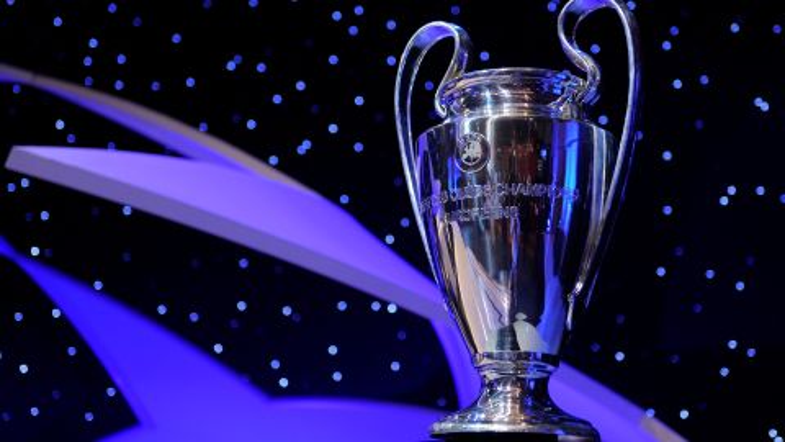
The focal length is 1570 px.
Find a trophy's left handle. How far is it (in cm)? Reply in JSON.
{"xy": [406, 100], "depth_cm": 261.3}
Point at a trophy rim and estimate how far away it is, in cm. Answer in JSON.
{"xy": [517, 90], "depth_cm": 247.3}
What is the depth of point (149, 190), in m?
3.232
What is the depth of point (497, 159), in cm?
242.9
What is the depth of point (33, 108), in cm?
331.3
